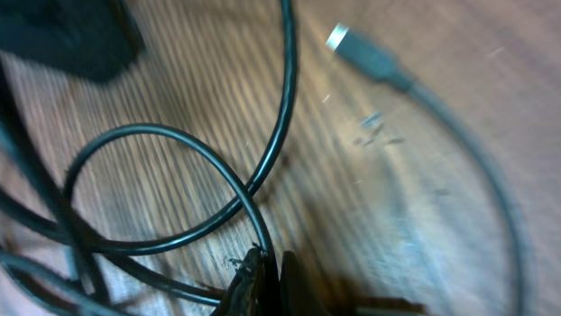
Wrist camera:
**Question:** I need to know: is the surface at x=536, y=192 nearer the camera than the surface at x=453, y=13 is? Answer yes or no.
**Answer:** yes

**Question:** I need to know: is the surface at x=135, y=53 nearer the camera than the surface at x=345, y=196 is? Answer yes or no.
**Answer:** yes

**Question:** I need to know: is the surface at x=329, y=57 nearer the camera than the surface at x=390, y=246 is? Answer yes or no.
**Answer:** no

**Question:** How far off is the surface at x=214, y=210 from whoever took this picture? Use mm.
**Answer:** 128

